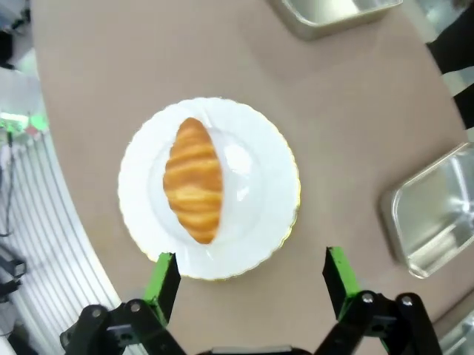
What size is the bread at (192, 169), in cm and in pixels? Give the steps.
Real span ≈ 13.7 cm
Opposite edges: (192, 118), (192, 237)
Span in pixels = 237 − 118 = 119 px
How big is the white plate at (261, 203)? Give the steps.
Real span ≈ 22.3 cm
Opposite edges: (209, 98), (209, 279)
Span in pixels = 279 − 98 = 181 px
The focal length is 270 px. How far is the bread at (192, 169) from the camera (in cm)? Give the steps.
Distance = focal length × real span ÷ span in pixels = 270 × 13.7 ÷ 119 = 31.1 cm
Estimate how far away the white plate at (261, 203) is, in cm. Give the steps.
Distance = focal length × real span ÷ span in pixels = 270 × 22.3 ÷ 181 = 33.3 cm
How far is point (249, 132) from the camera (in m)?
0.316
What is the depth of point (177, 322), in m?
0.338
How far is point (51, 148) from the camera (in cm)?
48.8
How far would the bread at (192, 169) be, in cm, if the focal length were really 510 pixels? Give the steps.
Distance = focal length × real span ÷ span in pixels = 510 × 13.7 ÷ 119 = 58.7 cm
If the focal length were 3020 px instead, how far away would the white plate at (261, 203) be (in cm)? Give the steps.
Distance = focal length × real span ÷ span in pixels = 3020 × 22.3 ÷ 181 = 372.1 cm
